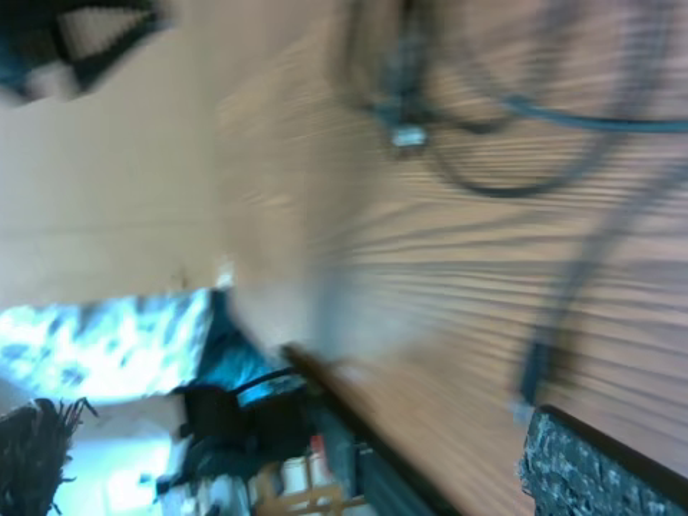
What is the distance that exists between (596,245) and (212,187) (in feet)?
2.89

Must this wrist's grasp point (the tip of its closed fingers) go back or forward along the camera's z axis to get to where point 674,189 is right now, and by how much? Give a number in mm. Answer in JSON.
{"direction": "forward", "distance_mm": 82}

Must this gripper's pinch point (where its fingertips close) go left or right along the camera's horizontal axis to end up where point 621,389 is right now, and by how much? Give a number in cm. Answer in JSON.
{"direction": "right", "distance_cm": 12.4}

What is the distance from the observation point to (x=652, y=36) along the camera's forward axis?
17.7 centimetres

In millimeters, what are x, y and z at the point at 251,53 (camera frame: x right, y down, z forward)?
(-133, -293, 655)

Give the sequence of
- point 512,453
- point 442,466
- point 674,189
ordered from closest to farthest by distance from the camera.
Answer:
point 674,189 → point 512,453 → point 442,466

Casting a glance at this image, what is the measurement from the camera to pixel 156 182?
0.94 m

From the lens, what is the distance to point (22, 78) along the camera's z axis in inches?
8.95

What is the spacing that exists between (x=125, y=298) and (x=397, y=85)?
836 mm

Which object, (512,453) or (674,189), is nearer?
(674,189)

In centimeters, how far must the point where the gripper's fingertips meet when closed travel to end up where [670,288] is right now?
15.7

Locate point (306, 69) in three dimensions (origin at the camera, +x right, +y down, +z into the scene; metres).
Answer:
(-0.040, -0.194, 0.474)

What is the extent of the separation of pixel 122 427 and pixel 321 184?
0.29m

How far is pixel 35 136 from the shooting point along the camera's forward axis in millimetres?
832

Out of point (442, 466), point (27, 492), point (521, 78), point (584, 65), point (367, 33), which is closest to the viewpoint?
point (27, 492)

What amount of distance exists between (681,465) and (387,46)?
28.8cm

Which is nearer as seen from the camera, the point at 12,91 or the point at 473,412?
the point at 12,91

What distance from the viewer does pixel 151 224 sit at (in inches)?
37.29

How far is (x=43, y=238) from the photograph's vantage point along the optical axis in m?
0.87

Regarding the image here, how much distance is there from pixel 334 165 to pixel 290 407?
0.811 feet

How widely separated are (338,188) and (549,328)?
0.25 metres

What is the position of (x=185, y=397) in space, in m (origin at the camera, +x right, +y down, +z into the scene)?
(-0.149, 0.131, 0.425)

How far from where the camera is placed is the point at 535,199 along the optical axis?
233 millimetres

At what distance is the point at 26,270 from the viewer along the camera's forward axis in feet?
2.85

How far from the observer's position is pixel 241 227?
835 millimetres

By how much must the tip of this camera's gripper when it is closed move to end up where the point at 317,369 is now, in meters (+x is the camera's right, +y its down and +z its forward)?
(-0.023, 0.094, 0.443)

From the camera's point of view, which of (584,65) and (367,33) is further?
(367,33)
